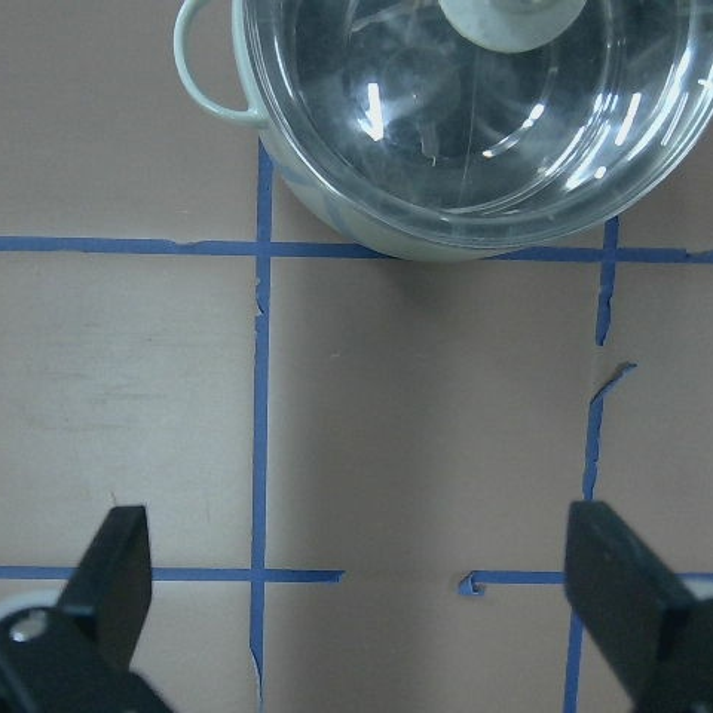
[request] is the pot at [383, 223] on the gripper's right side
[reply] Yes
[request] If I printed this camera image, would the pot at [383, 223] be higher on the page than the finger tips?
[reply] Yes
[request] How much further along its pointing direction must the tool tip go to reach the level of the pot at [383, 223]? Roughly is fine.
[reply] 0.20 m
